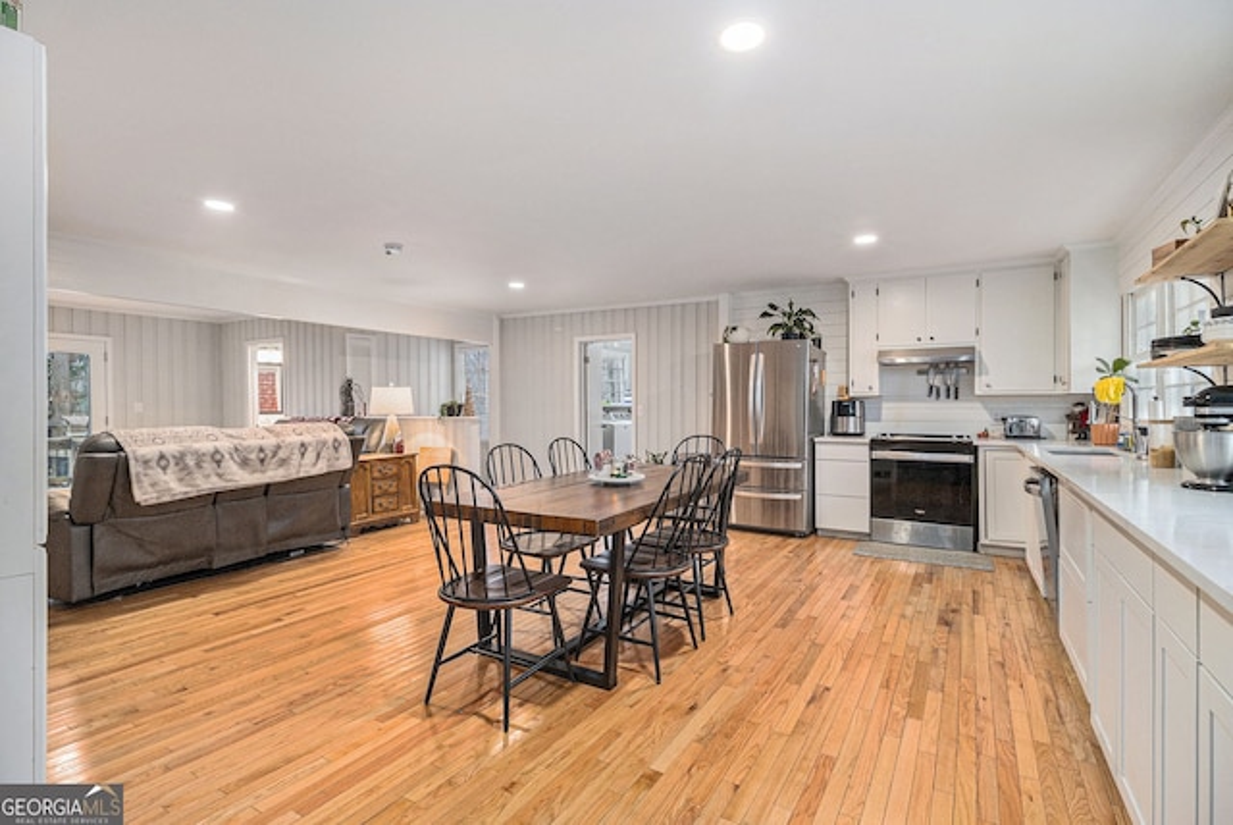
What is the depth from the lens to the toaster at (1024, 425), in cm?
511.3
